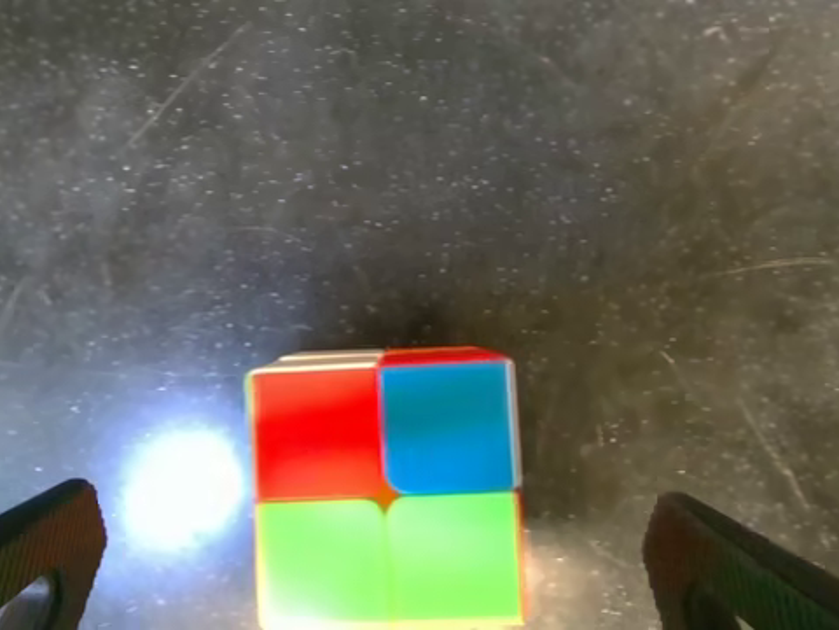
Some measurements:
how far left or right do the fingers have to go to be in line with the small colour cube at pixel column 387, row 485
No need to be exact. Write numbers in words. right: two millimetres
Along the gripper's forward direction, how far do the fingertips have left to the small colour cube at pixel column 387, row 485? No need to be exact. Write numbers in words. five millimetres
